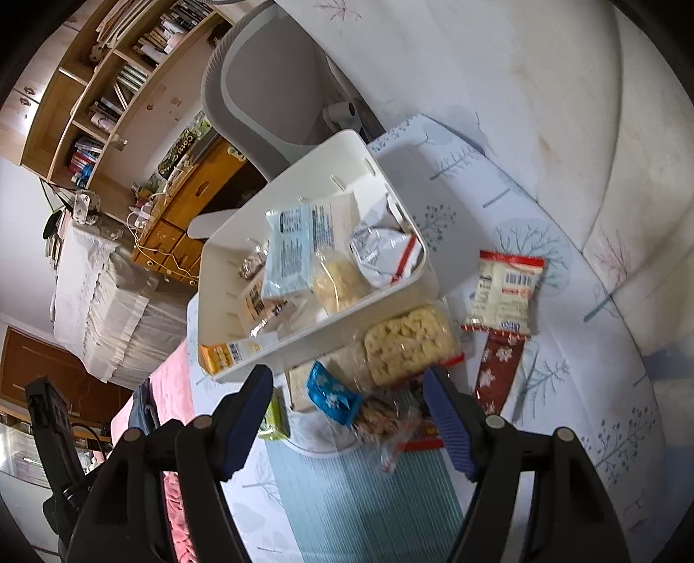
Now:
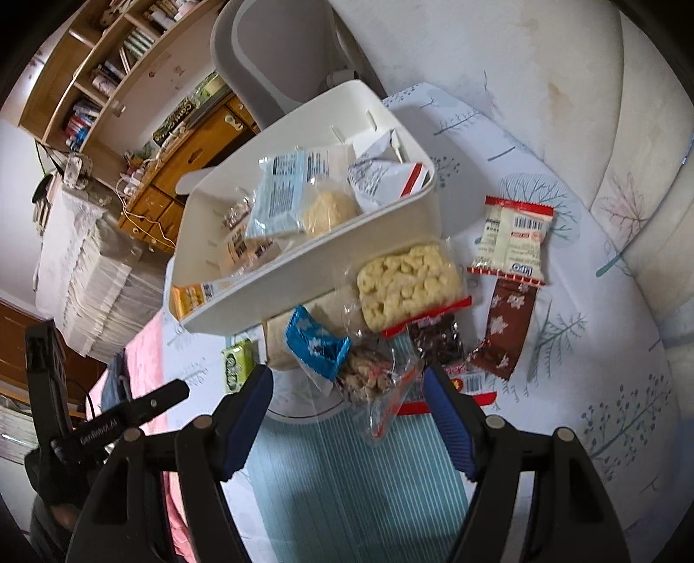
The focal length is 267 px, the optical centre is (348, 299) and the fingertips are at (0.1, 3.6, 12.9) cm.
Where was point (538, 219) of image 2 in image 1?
[528, 273]
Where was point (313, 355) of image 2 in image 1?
[331, 407]
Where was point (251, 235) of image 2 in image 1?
[267, 295]
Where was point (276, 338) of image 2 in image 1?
[298, 387]
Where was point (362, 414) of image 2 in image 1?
[374, 453]
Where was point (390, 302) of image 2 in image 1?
[393, 363]
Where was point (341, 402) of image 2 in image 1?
[356, 441]
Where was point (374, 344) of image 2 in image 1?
[381, 395]
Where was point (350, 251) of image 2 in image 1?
[357, 320]
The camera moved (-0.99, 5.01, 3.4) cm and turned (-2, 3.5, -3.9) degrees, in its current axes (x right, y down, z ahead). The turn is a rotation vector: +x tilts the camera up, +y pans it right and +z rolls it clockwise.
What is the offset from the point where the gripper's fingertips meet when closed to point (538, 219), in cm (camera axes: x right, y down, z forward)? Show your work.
Same point in image 1: (528, 273)
Lens distortion: too large to triangulate
Estimated depth ≈ 18.4 cm
Right of the camera ≈ 16.7 cm
Down from the camera ≈ -7.0 cm
Offset = (right, down, depth) - fingertips = (16.7, -7.0, 18.4) - (0.1, 3.6, 12.9) = (16.6, -10.6, 5.5) cm
Is that point where the fingertips would close? no
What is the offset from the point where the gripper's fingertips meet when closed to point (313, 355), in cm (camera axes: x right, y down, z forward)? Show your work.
Same point in image 1: (331, 407)
Lens distortion: too large to triangulate
Estimated depth ≈ 21.3 cm
Right of the camera ≈ -2.9 cm
Down from the camera ≈ 4.6 cm
Offset = (right, down, depth) - fingertips = (-2.9, 4.6, 21.3) - (0.1, 3.6, 12.9) = (-3.0, 1.0, 8.4) cm
Is that point where the fingertips would close? no
